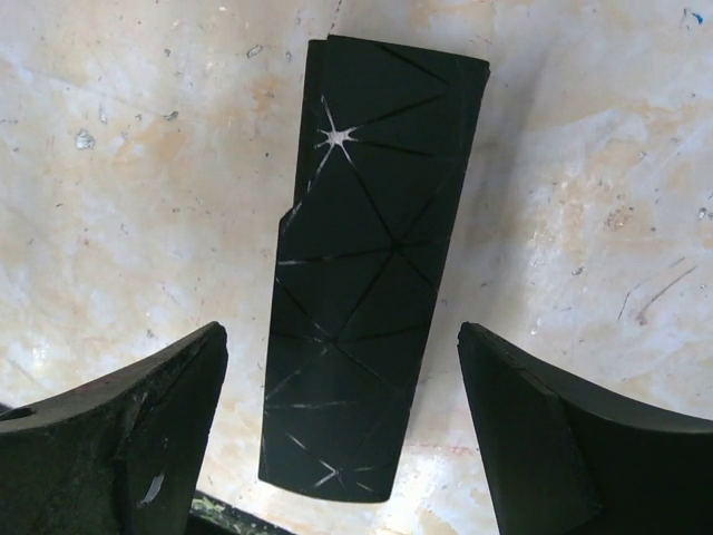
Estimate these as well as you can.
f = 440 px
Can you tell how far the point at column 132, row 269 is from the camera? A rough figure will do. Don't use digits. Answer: Twenty centimetres.
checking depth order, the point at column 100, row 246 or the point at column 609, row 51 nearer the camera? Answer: The point at column 609, row 51.
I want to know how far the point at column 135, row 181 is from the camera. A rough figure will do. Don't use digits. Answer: Eighteen centimetres.
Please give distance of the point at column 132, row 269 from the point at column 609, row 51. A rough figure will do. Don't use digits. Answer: Twenty centimetres.
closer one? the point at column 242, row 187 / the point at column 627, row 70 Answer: The point at column 627, row 70.
